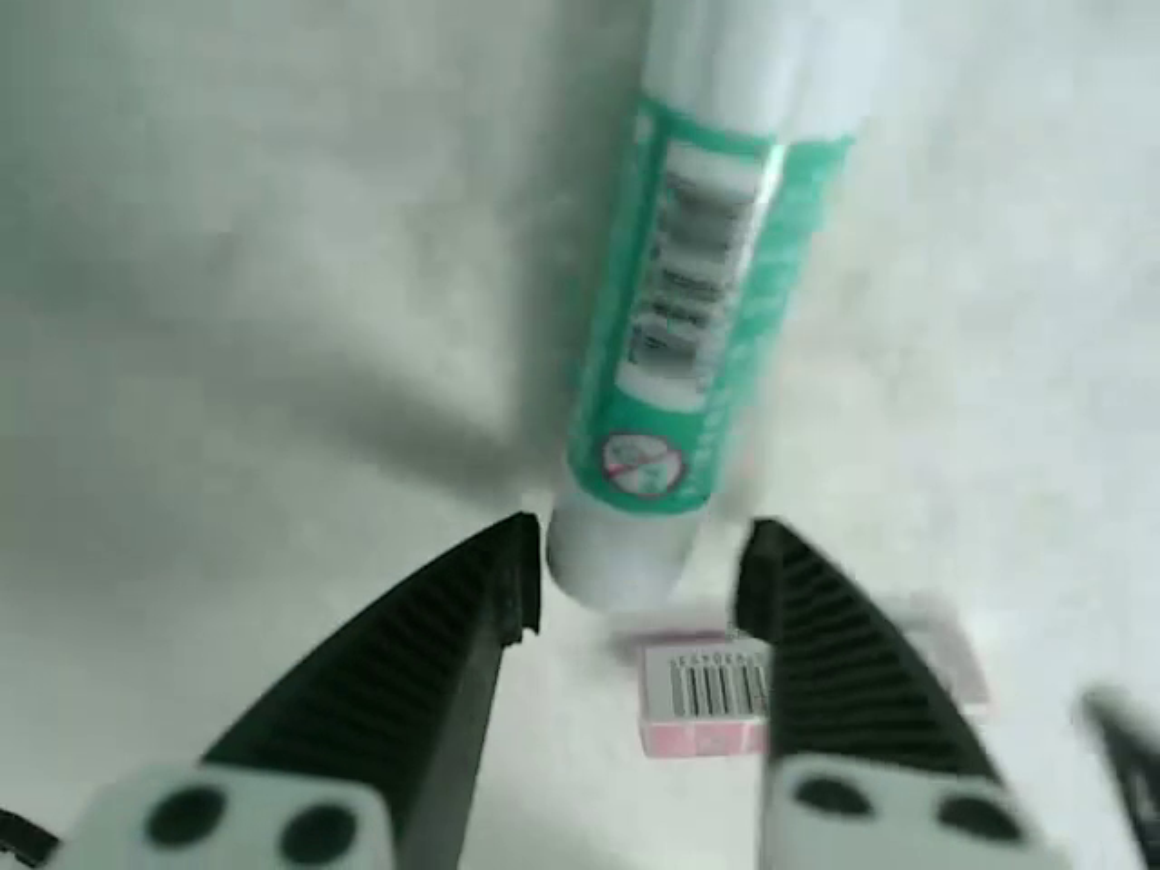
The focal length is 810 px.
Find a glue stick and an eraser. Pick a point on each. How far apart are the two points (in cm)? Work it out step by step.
Glue stick: pixel (696, 309), depth ≈ 8.8 cm
Eraser: pixel (727, 693), depth ≈ 14.5 cm
Difference in the image plane ≈ 6.1 cm
Depth difference = 14.5 - 8.8 = 5.7 cm
Distance = √(difference in the image plane² + depth difference²) = √(6.1² + 5.7²) = 8.3 cm
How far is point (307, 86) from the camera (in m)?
0.088
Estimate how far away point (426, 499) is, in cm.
12.7
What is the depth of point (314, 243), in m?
0.100
